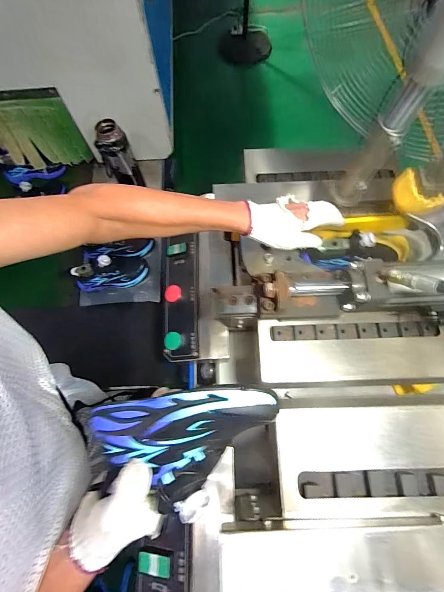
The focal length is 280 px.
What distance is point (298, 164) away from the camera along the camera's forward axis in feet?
2.122

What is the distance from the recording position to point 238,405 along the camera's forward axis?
0.835ft

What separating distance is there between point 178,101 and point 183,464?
2.573 m

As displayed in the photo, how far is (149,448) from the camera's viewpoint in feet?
0.892

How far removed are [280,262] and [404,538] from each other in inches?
16.73

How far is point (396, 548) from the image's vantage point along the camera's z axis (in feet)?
0.995

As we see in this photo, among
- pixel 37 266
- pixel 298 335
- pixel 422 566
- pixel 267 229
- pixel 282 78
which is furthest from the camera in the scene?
pixel 282 78

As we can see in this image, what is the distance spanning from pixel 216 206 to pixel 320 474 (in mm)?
400

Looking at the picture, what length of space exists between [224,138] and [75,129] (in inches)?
61.87

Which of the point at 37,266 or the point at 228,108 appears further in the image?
the point at 228,108

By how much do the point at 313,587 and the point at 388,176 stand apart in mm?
725

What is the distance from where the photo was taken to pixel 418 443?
1.178 ft

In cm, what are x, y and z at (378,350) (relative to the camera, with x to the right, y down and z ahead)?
(28.6, 9.9, 50.9)

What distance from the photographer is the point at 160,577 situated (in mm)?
392

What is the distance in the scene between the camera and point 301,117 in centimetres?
193.9

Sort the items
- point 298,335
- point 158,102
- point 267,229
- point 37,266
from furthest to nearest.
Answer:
point 37,266
point 158,102
point 298,335
point 267,229

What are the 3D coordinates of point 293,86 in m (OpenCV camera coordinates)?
(0.498, -1.451, 1.939)

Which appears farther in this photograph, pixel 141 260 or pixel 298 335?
pixel 141 260

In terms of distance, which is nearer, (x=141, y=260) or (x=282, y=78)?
(x=141, y=260)

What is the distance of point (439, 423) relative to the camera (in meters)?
0.366

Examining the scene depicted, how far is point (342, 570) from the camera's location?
0.977 ft

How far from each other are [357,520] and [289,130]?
2.218 meters

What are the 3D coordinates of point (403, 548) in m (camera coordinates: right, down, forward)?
(0.197, 0.274, 0.303)
